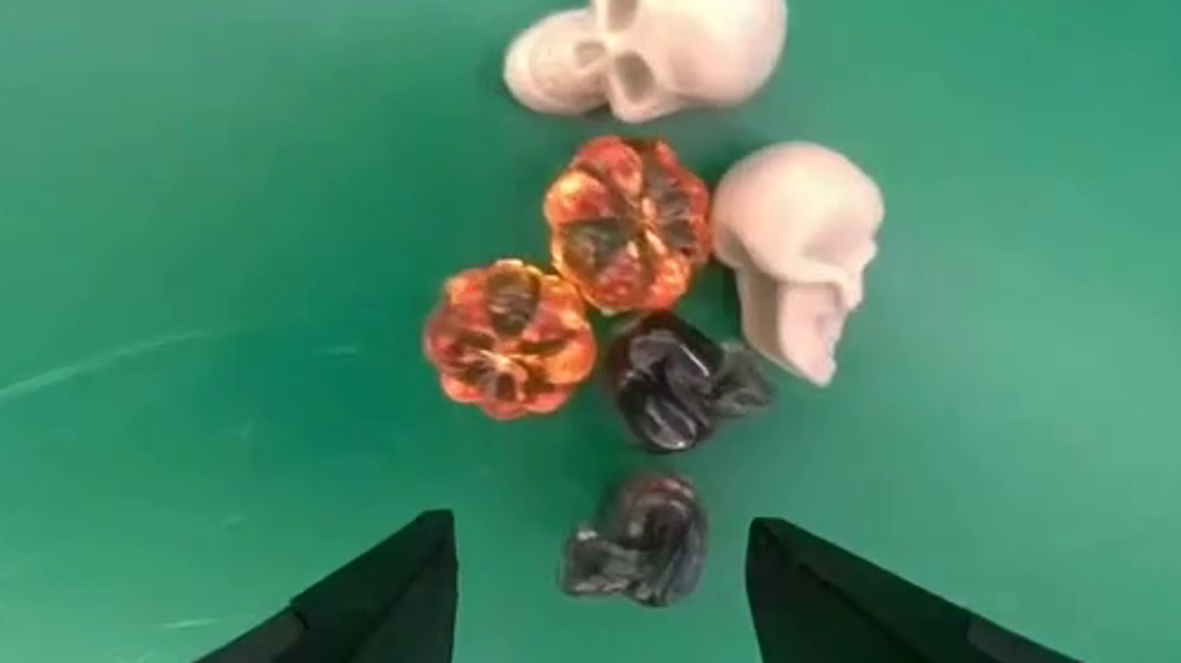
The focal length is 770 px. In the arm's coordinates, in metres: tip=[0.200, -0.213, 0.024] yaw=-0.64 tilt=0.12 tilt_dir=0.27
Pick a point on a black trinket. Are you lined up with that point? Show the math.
Black trinket: at (636, 539)
Spot straight below the gripper: (603, 529)
Error right in the picture ≈ 0.005 m
Error up in the picture ≈ -0.001 m
Picture right, in the arm's axes = (cos(yaw), sin(yaw)) = (cos(-0.64), sin(-0.64)) = (0.802, -0.597)
Picture up, in the arm's axes = (-sin(yaw), cos(yaw)) = (0.597, 0.802)
Move = error right × picture right + error up × picture up = 0.005 × (0.802, -0.597) + (-0.001) × (0.597, 0.802) = (0.003, -0.004) m
New position = tip + move = (0.200, -0.213) + (0.003, -0.004) = (0.203, -0.217) m
Distance to move = √(0.003² + (-0.004)²) = 0.005 m
Lined up (within 0.02 m)? 0.005 < 0.02, so yes
